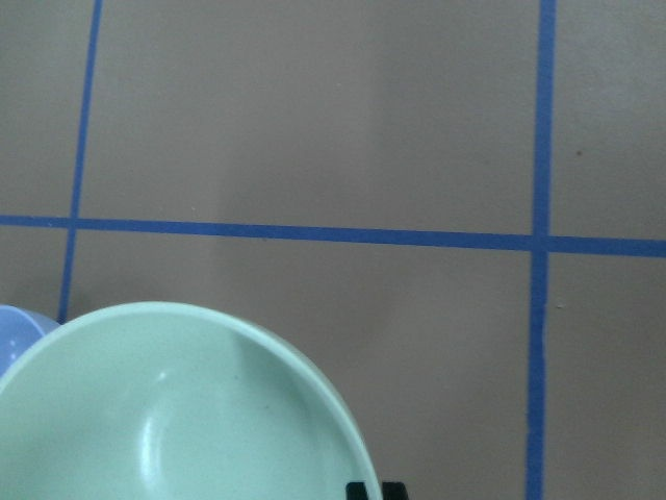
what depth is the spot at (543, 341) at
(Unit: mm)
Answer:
roughly 298 mm
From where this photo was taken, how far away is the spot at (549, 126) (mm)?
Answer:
roughly 309 mm
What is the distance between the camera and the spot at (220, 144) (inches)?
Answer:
roughly 15.6 in
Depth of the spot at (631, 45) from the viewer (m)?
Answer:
roughly 0.297 m
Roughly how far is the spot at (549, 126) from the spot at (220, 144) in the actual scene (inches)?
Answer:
roughly 9.8 in
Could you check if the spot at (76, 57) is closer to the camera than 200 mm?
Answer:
no
